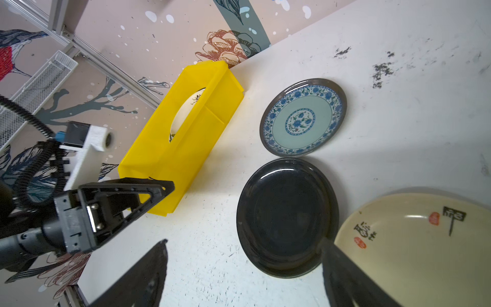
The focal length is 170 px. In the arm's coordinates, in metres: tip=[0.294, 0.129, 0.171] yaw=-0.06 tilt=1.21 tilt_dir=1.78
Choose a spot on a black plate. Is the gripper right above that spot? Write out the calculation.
Black plate: at (287, 215)
Spot straight below the gripper: (324, 274)
Gap right in the image: about -0.033 m
Gap up in the image: about 0.066 m
Image right, in the arm's axes = (cos(yaw), sin(yaw)) = (cos(-0.06), sin(-0.06)) = (0.998, -0.060)
Image up, in the arm's axes = (-sin(yaw), cos(yaw)) = (0.060, 0.998)
Move = gap right * image right + gap up * image up = -0.033 * (0.998, -0.060) + 0.066 * (0.060, 0.998) = (-0.029, 0.068) m
Target = tip + move = (0.294, 0.129) + (-0.029, 0.068) = (0.265, 0.197) m
Distance to move = sqrt((-0.029)^2 + 0.068^2) = 0.074 m
Lined up (within 0.02 m)? 0.074 >= 0.02, so no
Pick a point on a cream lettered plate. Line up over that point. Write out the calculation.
Cream lettered plate: at (414, 247)
Spot straight below the gripper: (324, 274)
Gap right in the image: about 0.088 m
Gap up in the image: about 0.017 m
Image right, in the arm's axes = (cos(yaw), sin(yaw)) = (cos(-0.06), sin(-0.06)) = (0.998, -0.060)
Image up, in the arm's axes = (-sin(yaw), cos(yaw)) = (0.060, 0.998)
Move = gap right * image right + gap up * image up = 0.088 * (0.998, -0.060) + 0.017 * (0.060, 0.998) = (0.089, 0.012) m
Target = tip + move = (0.294, 0.129) + (0.089, 0.012) = (0.383, 0.141) m
Distance to move = sqrt(0.089^2 + 0.012^2) = 0.090 m
Lined up to begin with (within 0.02 m)? 0.090 >= 0.02, so no
